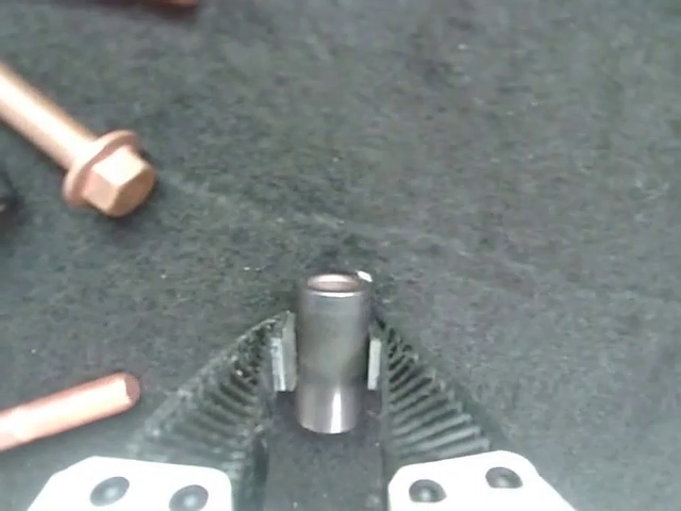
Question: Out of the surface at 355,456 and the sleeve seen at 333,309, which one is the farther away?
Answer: The surface at 355,456

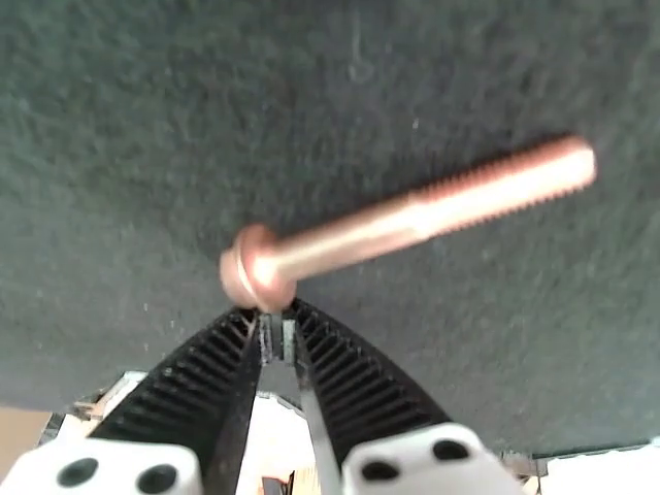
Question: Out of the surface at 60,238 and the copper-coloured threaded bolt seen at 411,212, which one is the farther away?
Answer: The surface at 60,238

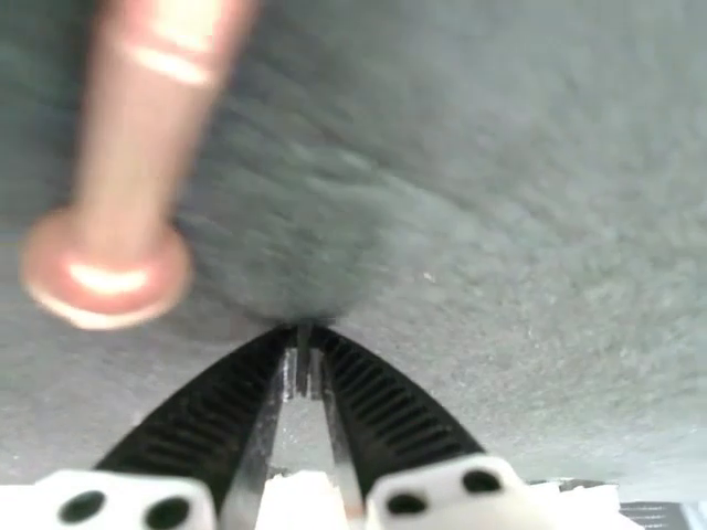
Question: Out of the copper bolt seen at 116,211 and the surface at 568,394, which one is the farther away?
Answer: The surface at 568,394

